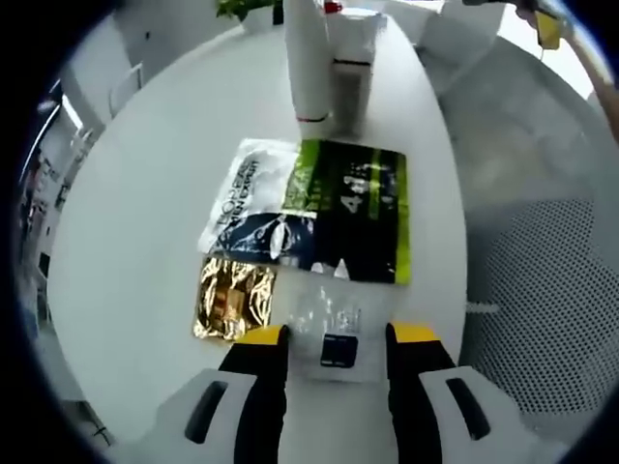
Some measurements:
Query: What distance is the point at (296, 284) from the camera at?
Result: 13.3 cm
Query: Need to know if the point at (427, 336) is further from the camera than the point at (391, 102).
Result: no
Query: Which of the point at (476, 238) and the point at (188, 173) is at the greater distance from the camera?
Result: the point at (188, 173)
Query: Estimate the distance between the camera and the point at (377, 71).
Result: 24.3 cm
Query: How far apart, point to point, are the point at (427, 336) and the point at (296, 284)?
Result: 8.8 cm
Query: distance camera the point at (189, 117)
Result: 21.9 cm
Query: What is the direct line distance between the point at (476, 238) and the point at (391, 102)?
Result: 18.4 cm
